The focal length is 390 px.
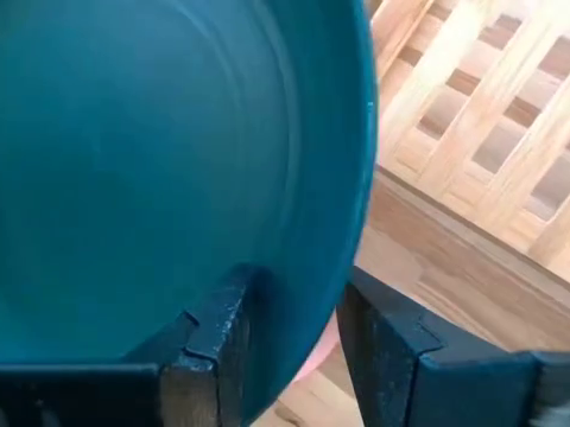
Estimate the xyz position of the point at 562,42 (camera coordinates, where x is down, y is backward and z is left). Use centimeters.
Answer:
(-7.1, -16.6, -11.3)

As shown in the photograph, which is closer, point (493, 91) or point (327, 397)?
point (493, 91)

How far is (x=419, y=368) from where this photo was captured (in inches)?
2.44

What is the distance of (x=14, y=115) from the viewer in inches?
5.79

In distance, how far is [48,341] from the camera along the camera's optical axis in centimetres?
14.3

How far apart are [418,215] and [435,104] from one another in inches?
6.90

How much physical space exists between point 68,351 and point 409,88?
17.9 cm

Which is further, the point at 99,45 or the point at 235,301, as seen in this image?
the point at 99,45

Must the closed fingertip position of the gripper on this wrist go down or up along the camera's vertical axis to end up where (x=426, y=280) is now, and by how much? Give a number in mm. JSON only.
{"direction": "down", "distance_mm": 38}

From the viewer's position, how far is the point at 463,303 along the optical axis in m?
0.327

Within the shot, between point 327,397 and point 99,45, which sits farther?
point 327,397

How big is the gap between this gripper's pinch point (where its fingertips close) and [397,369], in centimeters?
4.5

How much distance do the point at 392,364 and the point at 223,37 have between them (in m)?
0.103

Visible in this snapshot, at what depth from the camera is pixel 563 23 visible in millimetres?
166

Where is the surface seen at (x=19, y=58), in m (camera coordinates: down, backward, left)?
(-0.061, -0.143, 0.105)

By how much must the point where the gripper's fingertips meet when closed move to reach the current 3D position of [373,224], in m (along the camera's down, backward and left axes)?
(-0.009, -0.232, -0.074)

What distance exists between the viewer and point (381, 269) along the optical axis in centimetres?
33.9

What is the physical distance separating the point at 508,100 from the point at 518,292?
0.685ft

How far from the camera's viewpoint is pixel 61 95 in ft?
0.460

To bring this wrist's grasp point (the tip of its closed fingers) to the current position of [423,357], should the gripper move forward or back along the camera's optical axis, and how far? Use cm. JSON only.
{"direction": "back", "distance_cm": 4.8}

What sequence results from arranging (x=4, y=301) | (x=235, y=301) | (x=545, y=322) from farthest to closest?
(x=545, y=322) → (x=4, y=301) → (x=235, y=301)

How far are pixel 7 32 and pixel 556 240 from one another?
23.5 cm

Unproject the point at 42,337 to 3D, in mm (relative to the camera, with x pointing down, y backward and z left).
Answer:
(49, -144, 96)

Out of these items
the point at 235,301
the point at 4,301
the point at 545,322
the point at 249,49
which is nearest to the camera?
the point at 235,301

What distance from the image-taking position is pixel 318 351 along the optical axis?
340mm

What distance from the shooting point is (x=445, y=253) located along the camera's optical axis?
331 mm
